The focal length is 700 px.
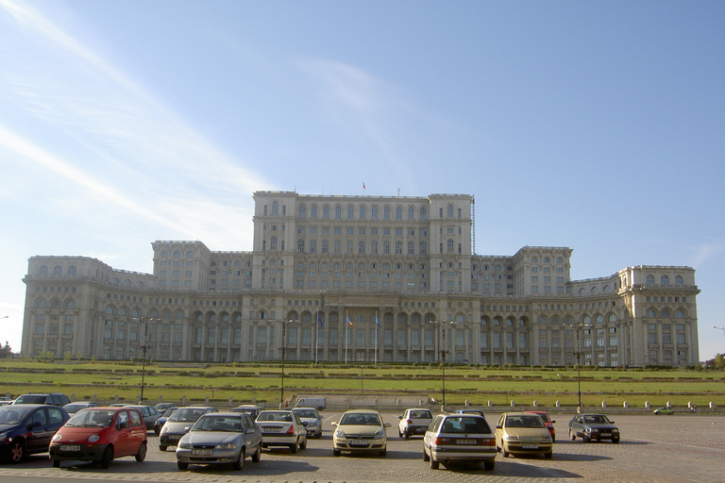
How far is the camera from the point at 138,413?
27.3m

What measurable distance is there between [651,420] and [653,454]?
2695 centimetres

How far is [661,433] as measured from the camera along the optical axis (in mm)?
43344

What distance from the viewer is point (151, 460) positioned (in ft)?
88.0

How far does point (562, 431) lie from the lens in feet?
148

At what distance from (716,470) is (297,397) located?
48927mm

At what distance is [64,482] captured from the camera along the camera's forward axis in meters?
20.3

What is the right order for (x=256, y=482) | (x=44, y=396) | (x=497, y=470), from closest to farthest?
(x=256, y=482) → (x=497, y=470) → (x=44, y=396)

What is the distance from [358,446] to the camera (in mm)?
27922

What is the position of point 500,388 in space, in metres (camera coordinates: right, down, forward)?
(15.85, 16.82, 79.69)

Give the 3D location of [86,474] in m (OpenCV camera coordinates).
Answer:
(-8.78, 7.43, 22.11)

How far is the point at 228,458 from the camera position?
23.2 m

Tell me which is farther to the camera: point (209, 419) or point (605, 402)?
point (605, 402)

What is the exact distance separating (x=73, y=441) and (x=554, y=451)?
69.3 ft

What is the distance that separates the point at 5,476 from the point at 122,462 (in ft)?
18.0

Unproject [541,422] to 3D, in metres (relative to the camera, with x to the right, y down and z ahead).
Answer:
(7.52, 7.60, 29.23)

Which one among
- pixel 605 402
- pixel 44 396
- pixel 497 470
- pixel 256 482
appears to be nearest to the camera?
pixel 256 482

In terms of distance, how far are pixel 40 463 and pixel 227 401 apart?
39521mm

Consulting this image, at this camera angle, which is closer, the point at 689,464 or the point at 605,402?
the point at 689,464

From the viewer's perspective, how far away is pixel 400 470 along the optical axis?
2469 cm

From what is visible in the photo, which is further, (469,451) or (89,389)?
(89,389)

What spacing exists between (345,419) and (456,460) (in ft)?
21.3

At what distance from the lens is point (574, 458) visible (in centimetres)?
2898
